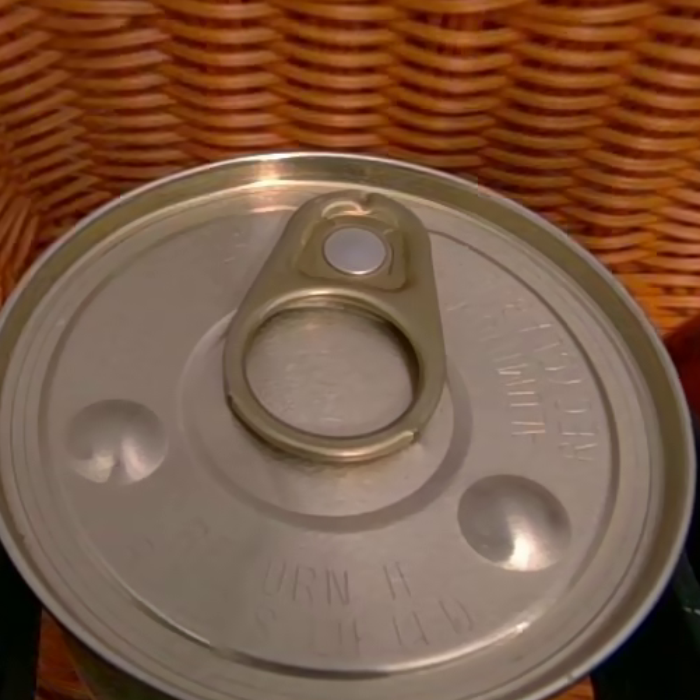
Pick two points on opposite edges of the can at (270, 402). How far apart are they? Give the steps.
Real size ≈ 6.7 cm
Endpoints: (94, 216), (549, 697)
Apparent size = √((549 - 94)² + (697 - 216)²) = 662 px
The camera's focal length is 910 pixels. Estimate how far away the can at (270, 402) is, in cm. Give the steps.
Depth = focal length × real size / apparent size = 910 × 6.7 / 662 = 9.2 cm
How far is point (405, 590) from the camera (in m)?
0.081
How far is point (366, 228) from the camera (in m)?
0.099
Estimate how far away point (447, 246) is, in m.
0.104
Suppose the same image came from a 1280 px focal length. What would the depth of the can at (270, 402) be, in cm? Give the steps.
Depth = focal length × real size / apparent size = 1280 × 6.7 / 662 = 13.0 cm
